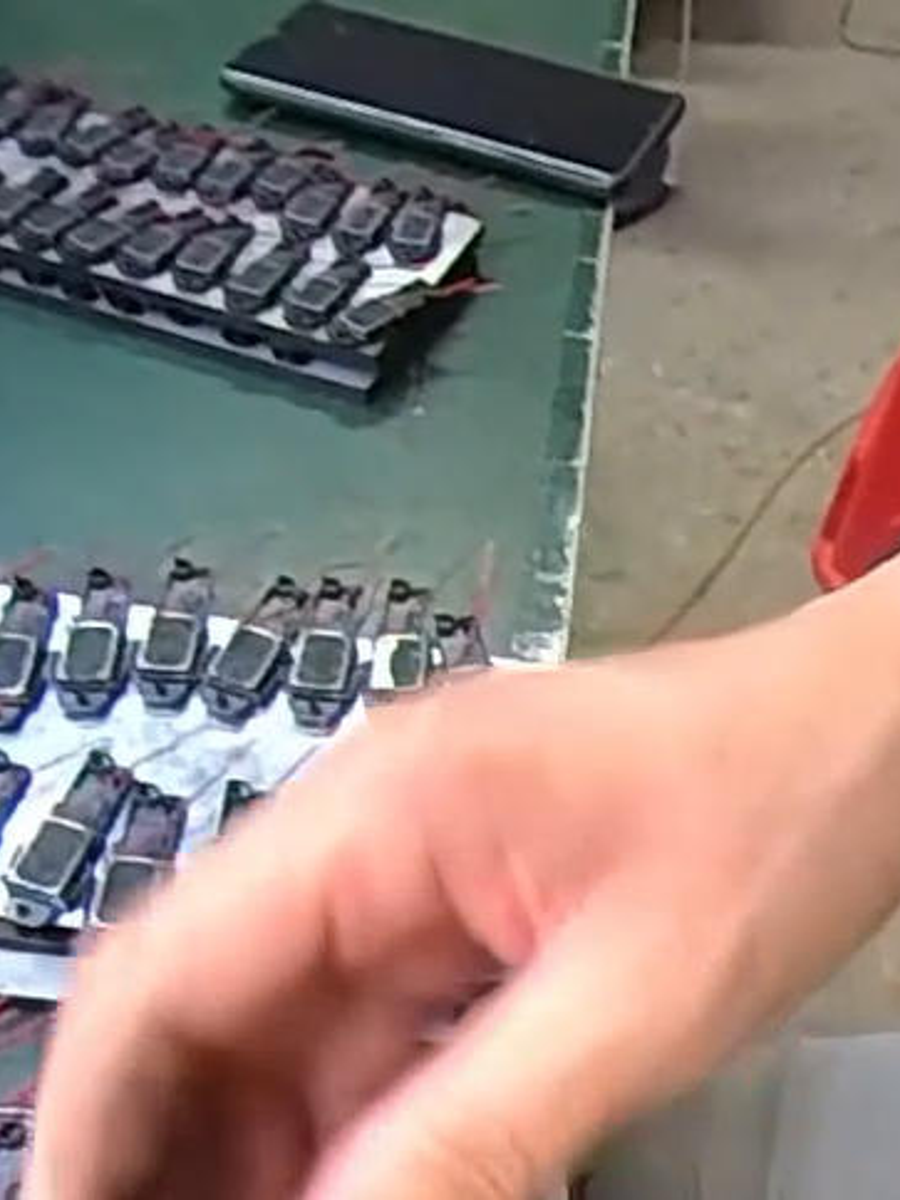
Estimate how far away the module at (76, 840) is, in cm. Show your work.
Edge pixels: (104, 752), (22, 928)
Actual size ≈ 4.1 cm
Apparent size = √((104 - 22)² + (928 - 752)²) = 194 px
Focal length ≈ 1480 px
Depth = focal length · actual size / apparent size = 1480 · 4.1 / 194 = 31.3 cm
